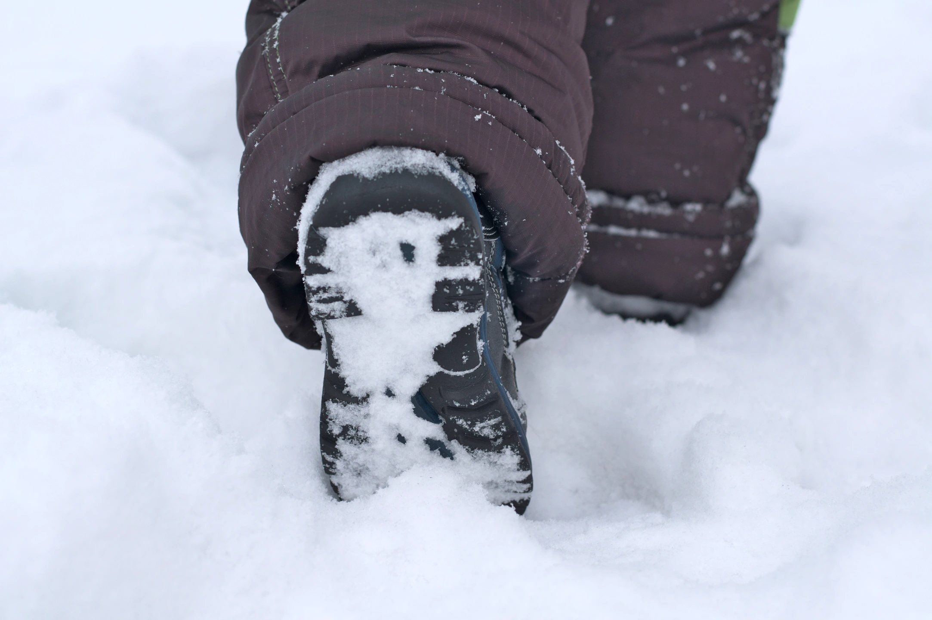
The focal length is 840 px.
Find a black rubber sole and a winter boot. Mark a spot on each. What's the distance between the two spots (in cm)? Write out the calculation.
Black rubber sole: at (459, 356), depth ≈ 33.3 cm
Winter boot: at (412, 328), depth ≈ 33.0 cm
Difference in the image plane ≈ 2.2 cm
Depth difference = 33.3 - 33.0 = 0.3 cm
Straight-line distance = √(difference in the image plane² + depth difference²) = √(2.2² + 0.3²) = 2.2 cm
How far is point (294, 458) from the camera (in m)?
0.375
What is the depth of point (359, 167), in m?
0.305
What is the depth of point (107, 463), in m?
0.280
